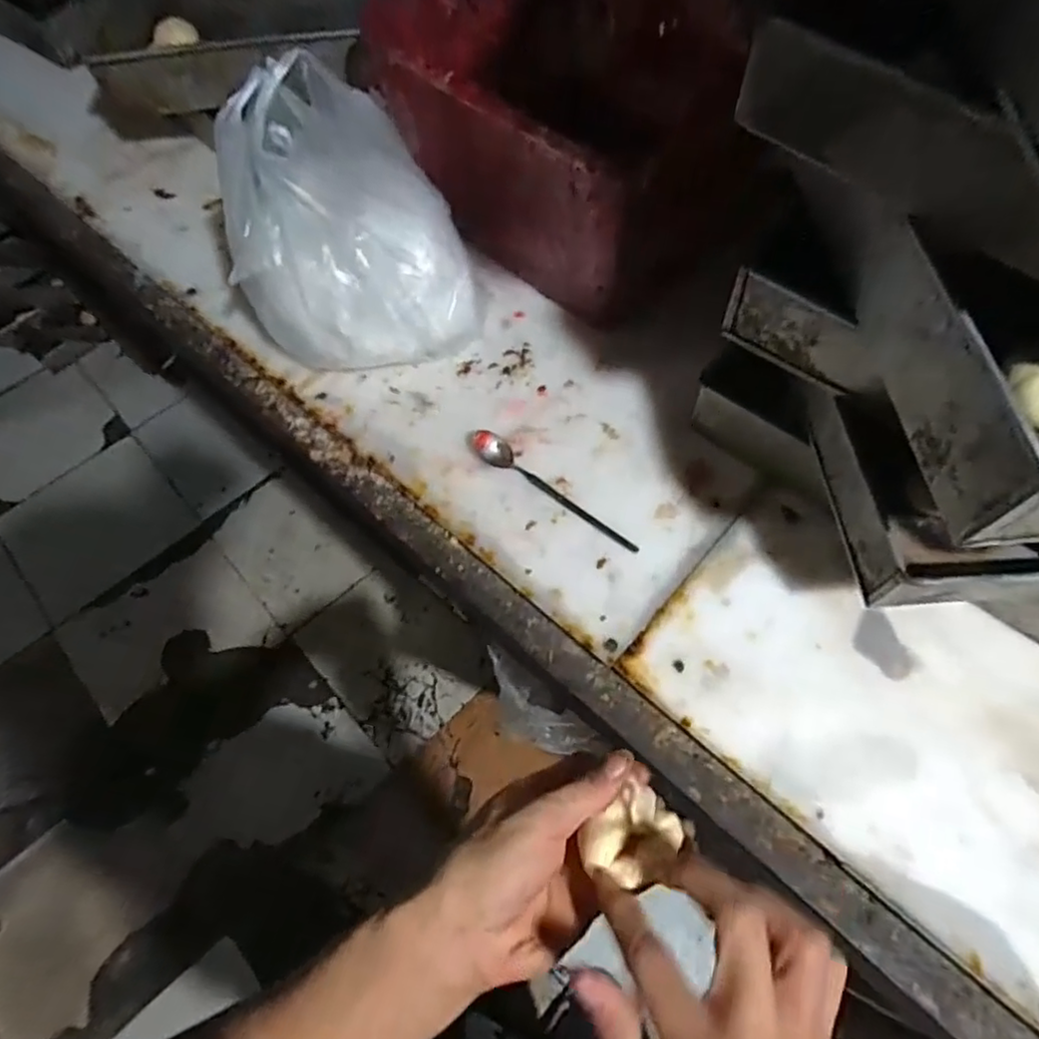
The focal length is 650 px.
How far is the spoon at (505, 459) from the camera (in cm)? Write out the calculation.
Edges: (467, 436), (639, 550)
True size parallel to the image plane: about 18.5 cm
Size in pixels = sqrt((639 - 467)^2 + (550 - 436)^2) = 206 px
Distance from the camera = focal length * true size / size in pixels = 650 * 18.5 / 206 = 58.4 cm
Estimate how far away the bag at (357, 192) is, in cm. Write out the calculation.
Edges: (254, 68), (445, 355)
True size parallel to the image plane: about 31.2 cm
Size in pixels = sqrt((445 - 254)^2 + (355 - 68)^2) = 345 px
Distance from the camera = focal length * true size / size in pixels = 650 * 31.2 / 345 = 58.8 cm
